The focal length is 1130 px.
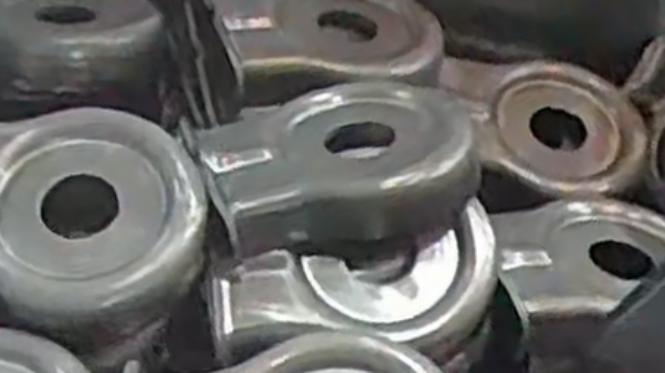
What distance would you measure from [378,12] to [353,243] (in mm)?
164

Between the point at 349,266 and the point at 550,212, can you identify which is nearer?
the point at 349,266

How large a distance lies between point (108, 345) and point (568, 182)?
0.273m

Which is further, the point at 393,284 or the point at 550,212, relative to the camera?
the point at 550,212

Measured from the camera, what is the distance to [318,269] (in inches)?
18.73

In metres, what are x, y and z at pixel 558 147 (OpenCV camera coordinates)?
(0.120, -0.021, 0.607)

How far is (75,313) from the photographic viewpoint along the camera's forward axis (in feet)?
1.380

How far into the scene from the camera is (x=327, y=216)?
1.523 feet

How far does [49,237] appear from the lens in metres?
0.434

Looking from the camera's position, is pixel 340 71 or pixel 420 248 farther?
pixel 340 71

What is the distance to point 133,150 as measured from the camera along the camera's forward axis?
0.454m

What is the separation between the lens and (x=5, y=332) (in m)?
0.417

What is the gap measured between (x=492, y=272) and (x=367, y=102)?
0.098 metres

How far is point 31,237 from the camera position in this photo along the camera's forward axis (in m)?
0.432

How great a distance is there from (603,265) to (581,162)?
8.6 centimetres

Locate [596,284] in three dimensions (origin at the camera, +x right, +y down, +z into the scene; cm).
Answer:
(11.8, 4.4, 51.1)

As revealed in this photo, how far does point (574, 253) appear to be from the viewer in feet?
1.753

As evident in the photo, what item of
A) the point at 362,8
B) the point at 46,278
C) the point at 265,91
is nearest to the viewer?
the point at 46,278

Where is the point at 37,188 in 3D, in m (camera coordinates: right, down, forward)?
(-0.116, 0.001, 0.440)

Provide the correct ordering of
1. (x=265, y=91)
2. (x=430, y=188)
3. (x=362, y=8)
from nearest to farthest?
(x=430, y=188) < (x=265, y=91) < (x=362, y=8)

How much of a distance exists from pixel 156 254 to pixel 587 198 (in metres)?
0.242

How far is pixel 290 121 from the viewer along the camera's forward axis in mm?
513

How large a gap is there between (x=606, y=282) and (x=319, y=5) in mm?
203
